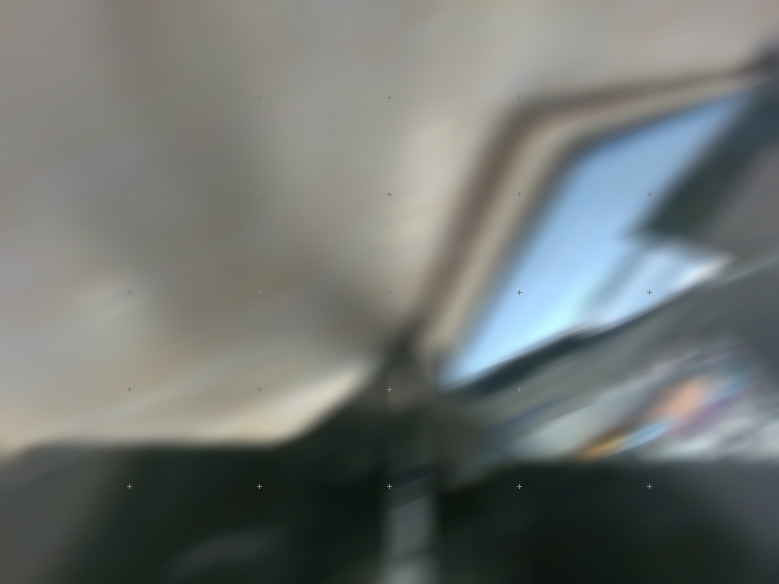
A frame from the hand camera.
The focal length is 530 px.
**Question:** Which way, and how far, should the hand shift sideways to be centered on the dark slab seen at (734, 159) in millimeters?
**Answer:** Right: 94 mm

